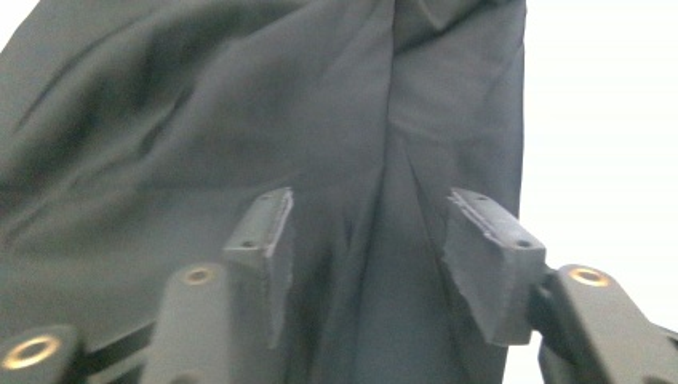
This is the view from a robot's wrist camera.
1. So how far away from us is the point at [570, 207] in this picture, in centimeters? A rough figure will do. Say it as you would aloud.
Fourteen centimetres
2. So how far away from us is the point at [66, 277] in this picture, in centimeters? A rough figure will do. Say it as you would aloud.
Thirteen centimetres
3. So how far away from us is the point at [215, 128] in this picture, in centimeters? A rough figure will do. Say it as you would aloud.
Sixteen centimetres
